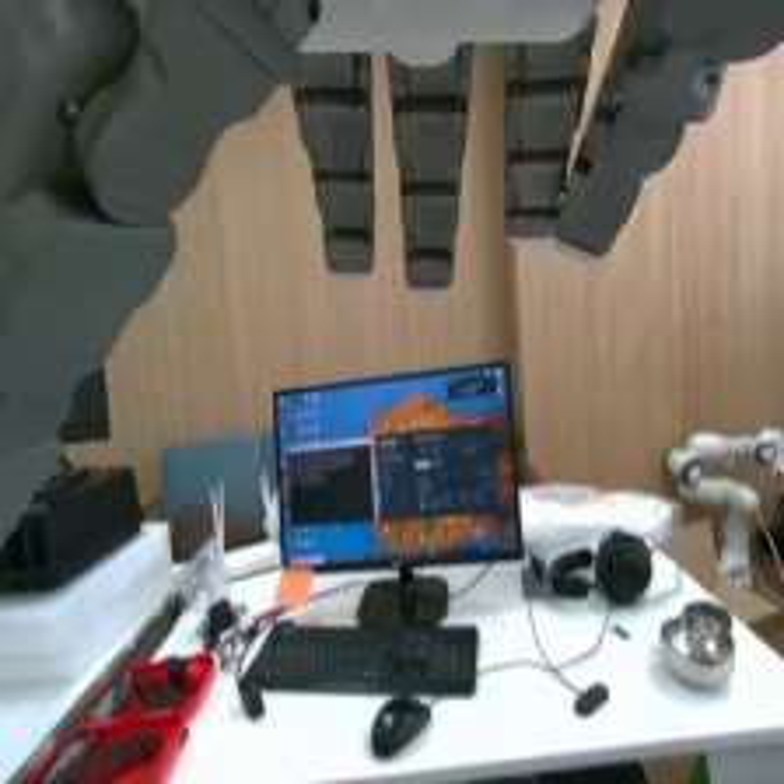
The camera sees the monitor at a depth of 106.8 centimetres.
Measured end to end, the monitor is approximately 52.9 centimetres.
